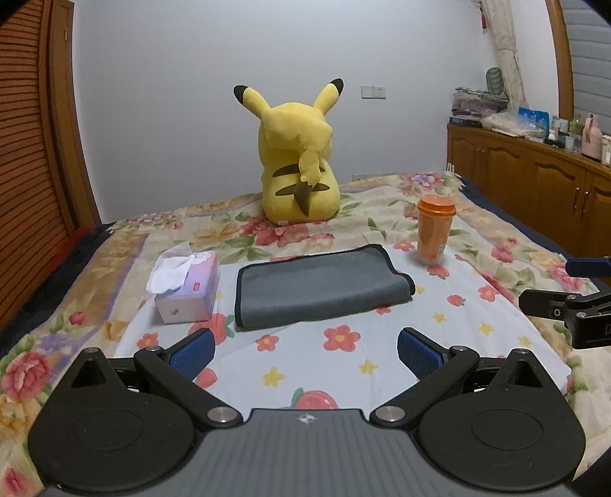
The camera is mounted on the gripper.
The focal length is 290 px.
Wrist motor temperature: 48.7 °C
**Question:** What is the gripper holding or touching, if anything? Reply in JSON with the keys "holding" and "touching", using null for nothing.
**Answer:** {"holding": null, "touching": null}

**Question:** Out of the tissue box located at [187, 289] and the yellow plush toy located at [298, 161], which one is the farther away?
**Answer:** The yellow plush toy

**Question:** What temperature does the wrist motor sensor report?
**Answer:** 48.7 °C

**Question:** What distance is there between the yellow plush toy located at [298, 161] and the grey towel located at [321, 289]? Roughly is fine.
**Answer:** 17 inches

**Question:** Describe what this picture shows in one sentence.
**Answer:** A robot gripper faces a table with floral coverings that holds a tissue box, a folded grey cloth, an orange cup and a yellow plush toy seen from behind.

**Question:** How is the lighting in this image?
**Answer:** Bright and fairly even

